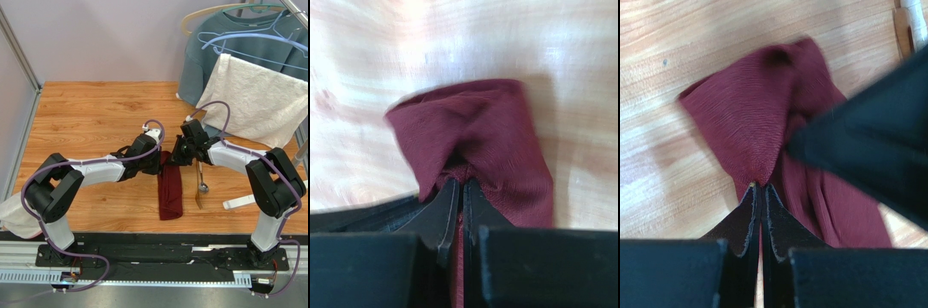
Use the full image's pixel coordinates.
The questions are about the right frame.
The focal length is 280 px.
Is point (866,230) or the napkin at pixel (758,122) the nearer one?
the napkin at pixel (758,122)
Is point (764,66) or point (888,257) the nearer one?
point (888,257)
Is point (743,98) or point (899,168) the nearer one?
point (899,168)
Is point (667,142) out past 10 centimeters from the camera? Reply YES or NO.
YES
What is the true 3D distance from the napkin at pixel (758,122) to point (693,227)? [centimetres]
7.9 centimeters
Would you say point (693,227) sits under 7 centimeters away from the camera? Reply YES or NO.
NO
